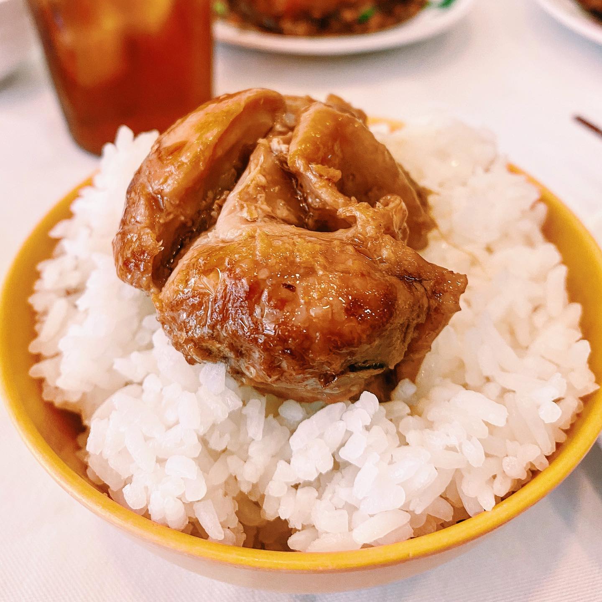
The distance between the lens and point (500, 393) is 7.2 inches.
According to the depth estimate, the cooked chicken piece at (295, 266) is 6.1 inches from the camera.
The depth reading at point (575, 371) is 7.2 inches.
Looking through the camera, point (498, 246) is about 8.4 inches away.
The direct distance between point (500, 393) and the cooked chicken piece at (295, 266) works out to 2.2 inches.
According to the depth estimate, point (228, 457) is 6.9 inches from the camera.
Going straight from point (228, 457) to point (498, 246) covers 3.4 inches.
